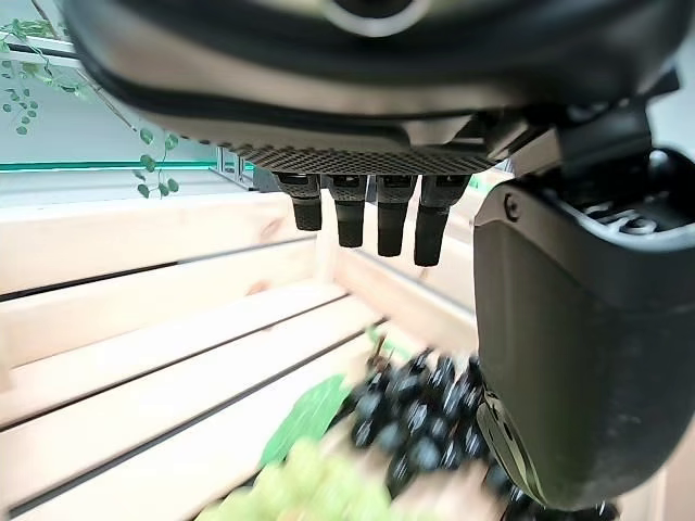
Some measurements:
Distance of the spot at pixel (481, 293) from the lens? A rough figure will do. 9 centimeters
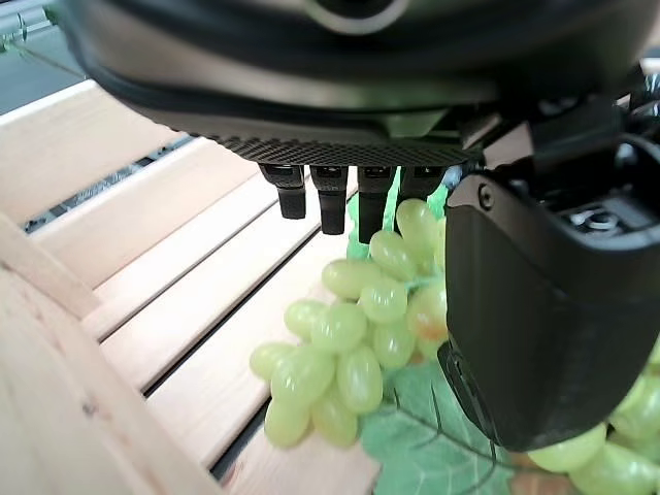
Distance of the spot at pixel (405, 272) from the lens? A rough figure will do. 15 centimeters
